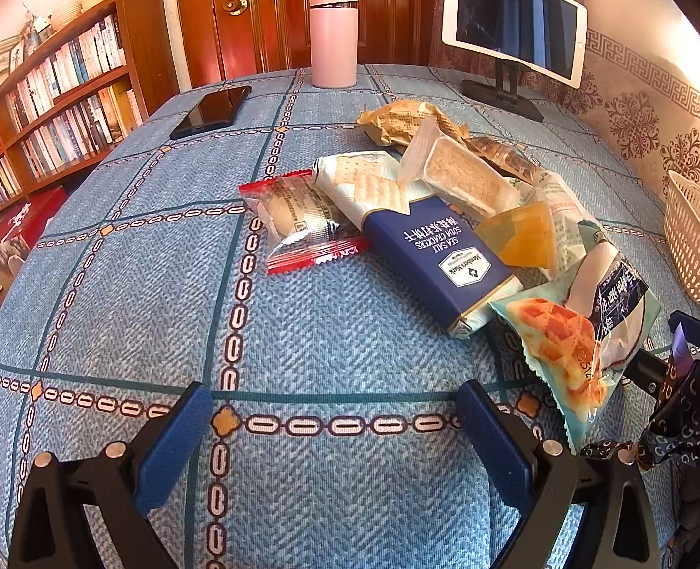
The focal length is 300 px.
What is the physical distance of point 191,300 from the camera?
0.133 metres

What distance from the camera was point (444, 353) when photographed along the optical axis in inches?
4.76

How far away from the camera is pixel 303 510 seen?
81 millimetres

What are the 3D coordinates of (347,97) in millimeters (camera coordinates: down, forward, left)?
(-229, 321, 1)

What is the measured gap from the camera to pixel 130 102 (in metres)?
0.598

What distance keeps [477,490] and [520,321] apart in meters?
0.067

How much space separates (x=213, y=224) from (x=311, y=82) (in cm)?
34.6

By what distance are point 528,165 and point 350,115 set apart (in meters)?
0.183

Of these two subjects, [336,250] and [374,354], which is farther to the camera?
[336,250]

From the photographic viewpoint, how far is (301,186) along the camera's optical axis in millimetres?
154

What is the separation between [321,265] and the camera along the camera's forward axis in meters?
0.149

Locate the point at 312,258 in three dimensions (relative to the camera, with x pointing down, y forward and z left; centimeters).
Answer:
(-1.2, 14.2, 1.8)

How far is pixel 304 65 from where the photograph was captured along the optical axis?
796 millimetres

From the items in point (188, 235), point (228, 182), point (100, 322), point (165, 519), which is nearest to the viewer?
point (165, 519)

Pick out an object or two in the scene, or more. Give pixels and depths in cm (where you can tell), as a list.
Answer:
- black phone (212, 110): 29.7 cm
- red-edged pastry pack (298, 221): 13.8 cm
- white plastic basket (694, 243)
- navy soda cracker box (439, 263): 12.4 cm
- teal bag (581, 332): 9.1 cm
- bookshelf (41, 115)

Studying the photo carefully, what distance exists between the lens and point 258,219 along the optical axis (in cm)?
17.1

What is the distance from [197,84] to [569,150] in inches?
42.47
